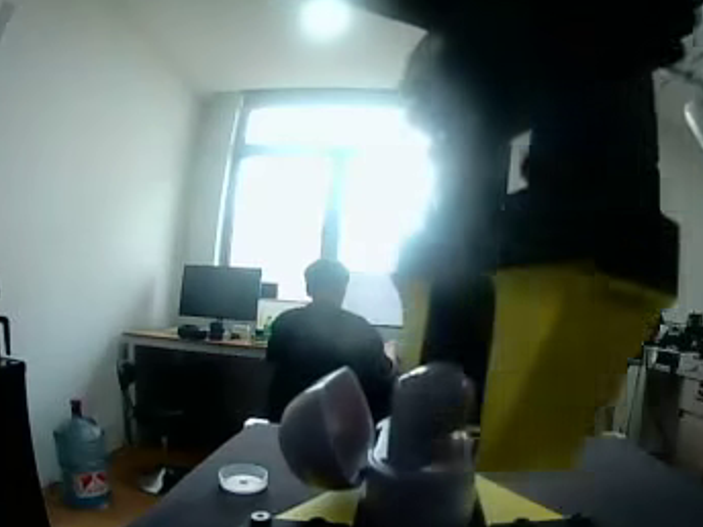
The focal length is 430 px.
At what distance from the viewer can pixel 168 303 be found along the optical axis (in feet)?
9.588

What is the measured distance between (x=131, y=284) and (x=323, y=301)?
4.698ft

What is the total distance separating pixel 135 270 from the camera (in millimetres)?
2516

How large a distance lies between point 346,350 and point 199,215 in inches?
77.19

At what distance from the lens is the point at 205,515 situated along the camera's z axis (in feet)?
1.211

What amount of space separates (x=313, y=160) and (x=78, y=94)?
178.2 cm

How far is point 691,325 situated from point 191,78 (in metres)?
3.572

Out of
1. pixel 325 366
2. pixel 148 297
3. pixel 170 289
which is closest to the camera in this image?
pixel 325 366

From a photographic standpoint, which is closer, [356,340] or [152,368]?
[356,340]

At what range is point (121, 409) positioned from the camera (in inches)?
89.62

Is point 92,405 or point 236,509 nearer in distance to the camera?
point 236,509

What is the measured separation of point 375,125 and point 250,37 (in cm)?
113.9

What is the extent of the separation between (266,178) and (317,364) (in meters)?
1.863

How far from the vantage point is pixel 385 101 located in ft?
10.141

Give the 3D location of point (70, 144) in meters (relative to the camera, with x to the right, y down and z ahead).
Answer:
(-1.450, -0.647, 1.802)

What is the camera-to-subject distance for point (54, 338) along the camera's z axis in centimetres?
174.3

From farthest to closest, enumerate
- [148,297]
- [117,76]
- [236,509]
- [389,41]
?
[148,297] > [389,41] > [117,76] > [236,509]

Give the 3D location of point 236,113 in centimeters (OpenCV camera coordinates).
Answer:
(-93.0, -118.9, 317.6)

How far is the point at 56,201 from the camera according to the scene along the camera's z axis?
1751mm

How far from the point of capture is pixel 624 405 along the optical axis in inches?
84.17

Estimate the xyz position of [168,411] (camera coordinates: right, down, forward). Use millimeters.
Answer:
(-919, 685, 1886)

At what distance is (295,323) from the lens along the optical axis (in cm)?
180.6
